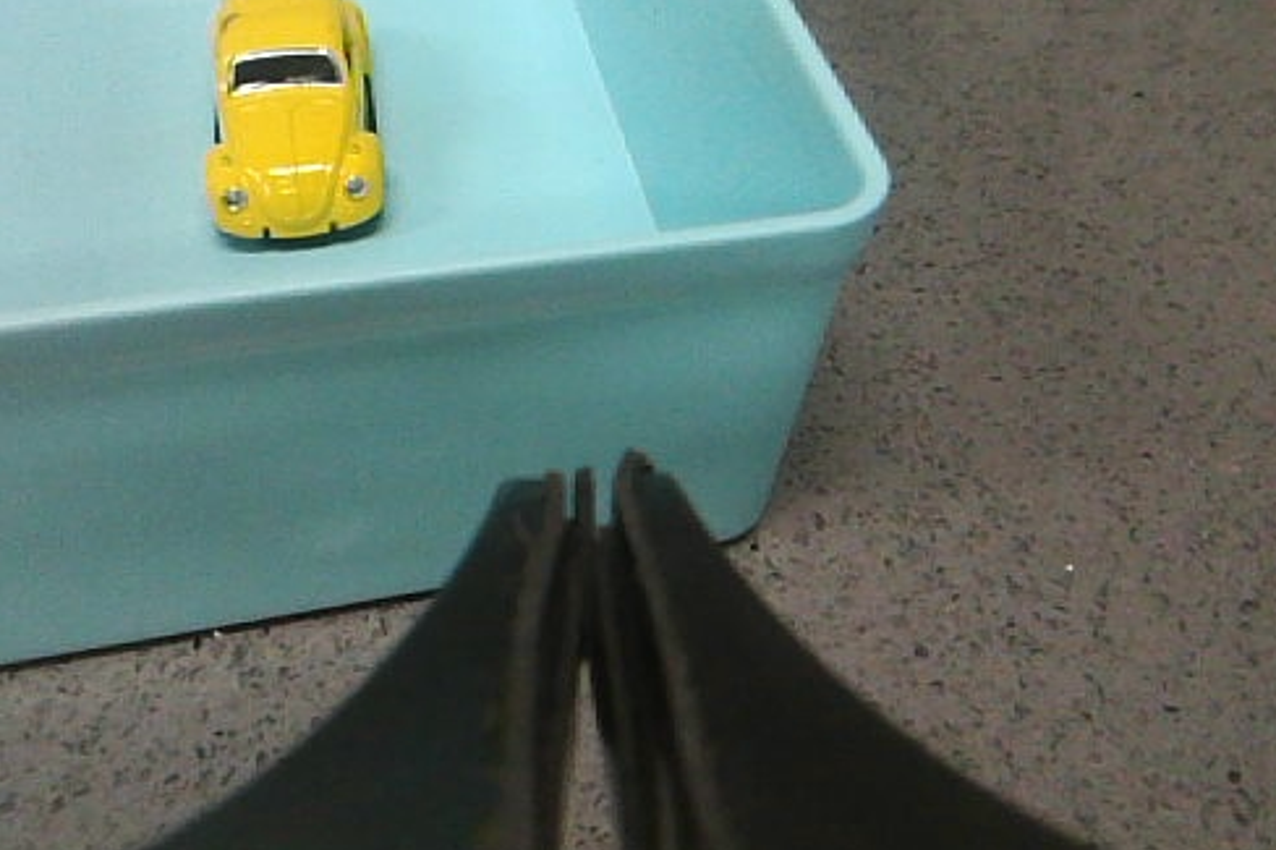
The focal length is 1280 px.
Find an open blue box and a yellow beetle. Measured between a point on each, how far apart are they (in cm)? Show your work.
Open blue box: at (273, 404), depth ≈ 21.3 cm
Yellow beetle: at (291, 103), depth ≈ 34.0 cm
Offset in the image plane ≈ 7.1 cm
Depth offset = 34.0 − 21.3 = 12.7 cm
Total distance = √(offset in the image plane² + depth offset²) = √(7.1² + 12.7²) = 14.5 cm
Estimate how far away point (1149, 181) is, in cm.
37.2
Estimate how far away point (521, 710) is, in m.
0.078
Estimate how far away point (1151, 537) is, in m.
0.283
